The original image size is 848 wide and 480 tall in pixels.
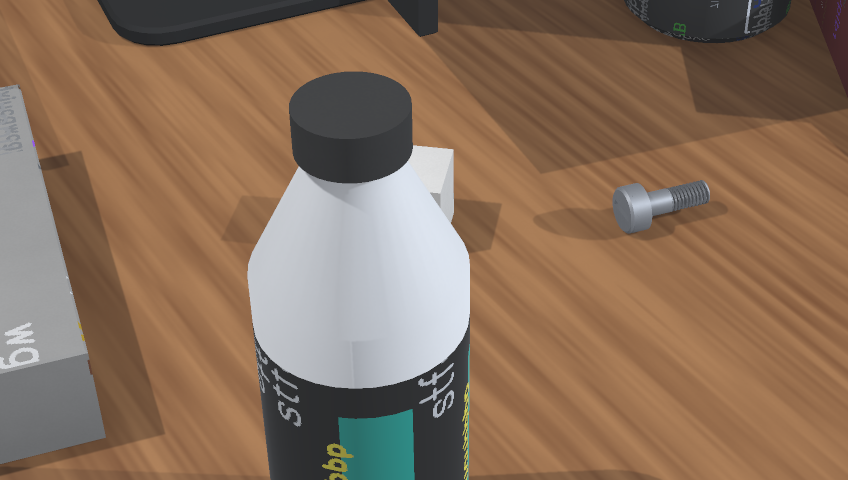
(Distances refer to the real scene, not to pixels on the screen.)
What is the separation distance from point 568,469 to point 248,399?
115mm

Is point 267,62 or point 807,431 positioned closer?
point 807,431

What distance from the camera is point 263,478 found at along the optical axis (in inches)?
19.11

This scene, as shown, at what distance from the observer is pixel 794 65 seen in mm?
682

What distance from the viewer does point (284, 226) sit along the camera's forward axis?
1.213 feet

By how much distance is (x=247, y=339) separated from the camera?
53.9cm

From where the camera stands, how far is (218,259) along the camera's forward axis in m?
0.576

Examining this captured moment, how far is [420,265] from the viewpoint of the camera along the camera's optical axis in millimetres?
368

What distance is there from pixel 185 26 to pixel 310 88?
1.162 feet

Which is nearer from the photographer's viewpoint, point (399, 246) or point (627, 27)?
point (399, 246)

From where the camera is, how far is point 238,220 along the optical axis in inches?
23.43

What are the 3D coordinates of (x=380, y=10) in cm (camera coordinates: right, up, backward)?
(-2.2, 11.4, -72.7)

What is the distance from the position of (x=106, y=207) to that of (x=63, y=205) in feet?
0.060

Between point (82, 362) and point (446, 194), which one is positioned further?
point (446, 194)

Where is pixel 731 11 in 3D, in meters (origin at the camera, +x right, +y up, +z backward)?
(0.143, 0.106, -0.681)

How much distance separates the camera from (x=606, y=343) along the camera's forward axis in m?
0.535

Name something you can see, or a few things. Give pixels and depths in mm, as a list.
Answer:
- bottle (360, 299): 363 mm

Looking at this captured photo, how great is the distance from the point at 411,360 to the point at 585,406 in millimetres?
150
